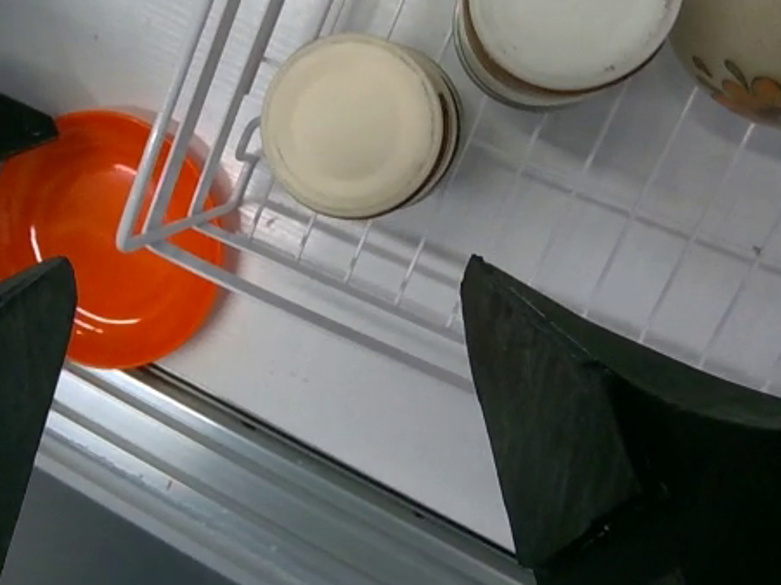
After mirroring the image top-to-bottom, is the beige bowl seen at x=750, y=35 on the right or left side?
right

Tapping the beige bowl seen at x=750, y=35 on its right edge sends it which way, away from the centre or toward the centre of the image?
toward the centre

